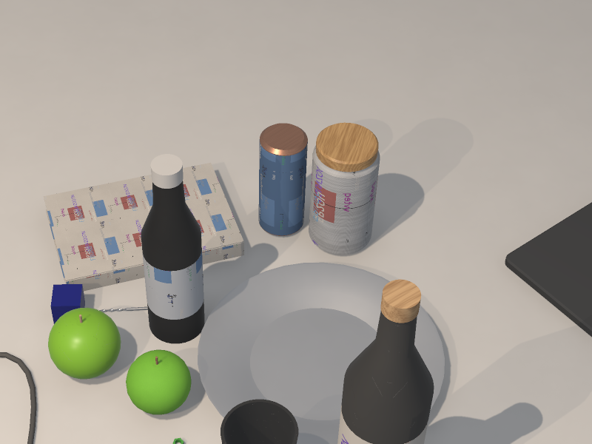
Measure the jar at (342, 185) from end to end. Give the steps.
Real span ≈ 15.3 cm
Edges: (336, 253), (349, 123)
Span in the image = √((349 − 336)² + (253 − 123)²) = 131 px
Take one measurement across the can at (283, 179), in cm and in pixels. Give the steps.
Real span ≈ 5.1 cm
Edges: (259, 178), (305, 180)
Span in the image = √((305 − 259)² + (180 − 178)²) = 46 px
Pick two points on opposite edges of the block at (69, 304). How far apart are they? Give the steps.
Real span ≈ 3.5 cm
Edges: (51, 304), (84, 304)
Span in the image = 84 − 51 = 33 px
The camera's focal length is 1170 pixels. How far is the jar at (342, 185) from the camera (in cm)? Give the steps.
Distance from the camera = focal length × real span ÷ span in the image = 1170 × 15.3 ÷ 131 = 136.6 cm
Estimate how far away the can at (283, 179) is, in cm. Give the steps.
Distance from the camera = focal length × real span ÷ span in the image = 1170 × 5.1 ÷ 46 = 129.7 cm
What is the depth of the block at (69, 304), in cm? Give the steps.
Distance from the camera = focal length × real span ÷ span in the image = 1170 × 3.5 ÷ 33 = 124.1 cm
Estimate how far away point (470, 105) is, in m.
1.536
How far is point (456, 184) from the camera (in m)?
1.428
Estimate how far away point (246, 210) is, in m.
1.385
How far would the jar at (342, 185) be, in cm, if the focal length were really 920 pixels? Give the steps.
Distance from the camera = focal length × real span ÷ span in the image = 920 × 15.3 ÷ 131 = 107.5 cm
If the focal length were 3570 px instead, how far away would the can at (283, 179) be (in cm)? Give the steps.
Distance from the camera = focal length × real span ÷ span in the image = 3570 × 5.1 ÷ 46 = 395.8 cm
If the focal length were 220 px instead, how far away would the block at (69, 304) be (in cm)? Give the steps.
Distance from the camera = focal length × real span ÷ span in the image = 220 × 3.5 ÷ 33 = 23.3 cm
